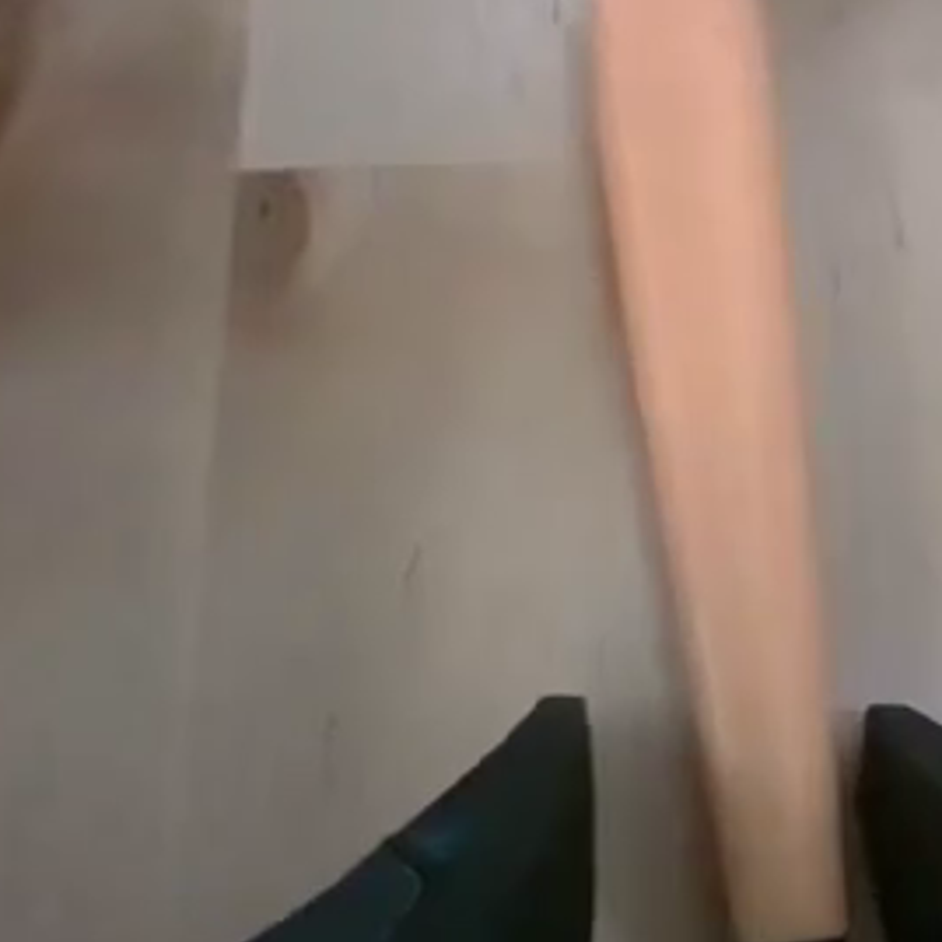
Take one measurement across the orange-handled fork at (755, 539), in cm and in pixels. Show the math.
Real size ≈ 1.4 cm
Edge pixels: (664, 548), (813, 534)
Apparent size = sqrt((813 - 664)^2 + (548 - 534)^2) = 150 px
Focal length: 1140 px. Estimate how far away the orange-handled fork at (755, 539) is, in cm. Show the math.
Distance from the camera = focal length * real size / apparent size = 1140 * 1.4 / 150 = 10.6 cm
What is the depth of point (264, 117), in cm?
12.9
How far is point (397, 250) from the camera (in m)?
0.124
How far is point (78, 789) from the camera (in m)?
0.110
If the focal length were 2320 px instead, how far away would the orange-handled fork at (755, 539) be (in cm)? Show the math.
Distance from the camera = focal length * real size / apparent size = 2320 * 1.4 / 150 = 21.7 cm
